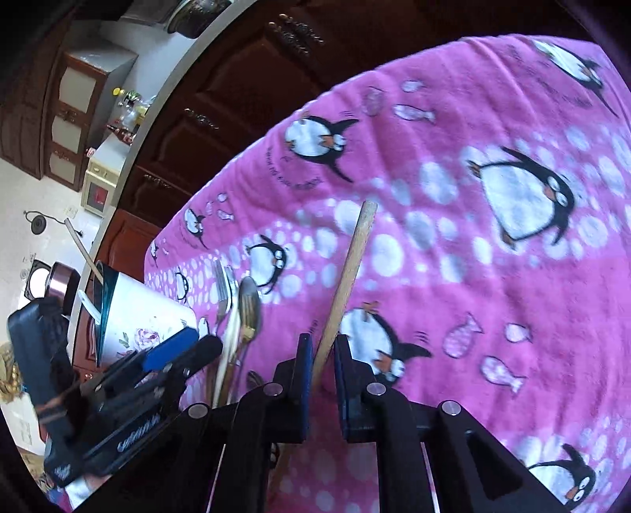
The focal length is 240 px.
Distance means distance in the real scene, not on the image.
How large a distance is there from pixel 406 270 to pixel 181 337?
0.599 ft

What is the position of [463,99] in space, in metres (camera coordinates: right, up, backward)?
(0.076, 0.095, -0.084)

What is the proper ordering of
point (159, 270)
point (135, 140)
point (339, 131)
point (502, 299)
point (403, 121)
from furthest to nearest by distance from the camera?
point (135, 140) → point (159, 270) → point (339, 131) → point (403, 121) → point (502, 299)

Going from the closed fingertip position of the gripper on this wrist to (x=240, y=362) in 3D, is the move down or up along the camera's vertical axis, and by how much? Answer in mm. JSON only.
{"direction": "down", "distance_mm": 29}

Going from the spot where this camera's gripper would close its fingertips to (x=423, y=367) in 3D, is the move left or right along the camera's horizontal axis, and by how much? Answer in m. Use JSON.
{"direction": "right", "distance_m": 0.047}

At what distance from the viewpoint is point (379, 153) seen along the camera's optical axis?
12.4cm

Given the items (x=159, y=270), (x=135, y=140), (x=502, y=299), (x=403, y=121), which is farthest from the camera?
(x=135, y=140)

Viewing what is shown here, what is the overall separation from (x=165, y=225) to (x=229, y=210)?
1208 millimetres

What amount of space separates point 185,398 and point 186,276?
161 millimetres

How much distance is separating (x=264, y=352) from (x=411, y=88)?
197 mm

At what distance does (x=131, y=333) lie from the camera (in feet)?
0.61

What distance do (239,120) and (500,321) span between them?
2.773ft

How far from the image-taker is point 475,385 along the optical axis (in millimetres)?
80

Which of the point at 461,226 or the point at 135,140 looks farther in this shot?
the point at 135,140

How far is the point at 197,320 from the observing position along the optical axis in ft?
0.84

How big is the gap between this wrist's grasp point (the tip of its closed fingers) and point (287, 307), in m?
0.05

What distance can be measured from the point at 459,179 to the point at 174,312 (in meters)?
0.29

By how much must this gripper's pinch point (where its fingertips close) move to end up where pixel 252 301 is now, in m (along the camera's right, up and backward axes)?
(-0.052, 0.020, -0.056)

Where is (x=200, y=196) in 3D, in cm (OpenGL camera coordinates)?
(-13.3, 9.5, -23.9)

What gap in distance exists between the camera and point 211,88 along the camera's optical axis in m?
0.51

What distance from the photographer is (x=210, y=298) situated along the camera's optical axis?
0.814 ft

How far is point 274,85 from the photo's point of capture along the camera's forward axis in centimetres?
53.6

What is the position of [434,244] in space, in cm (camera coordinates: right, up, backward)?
(5.8, 1.8, -11.1)

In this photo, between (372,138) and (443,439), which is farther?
(372,138)

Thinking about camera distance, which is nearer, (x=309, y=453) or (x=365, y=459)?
(x=365, y=459)

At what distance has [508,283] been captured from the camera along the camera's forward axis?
84 mm

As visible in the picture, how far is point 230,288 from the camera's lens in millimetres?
221
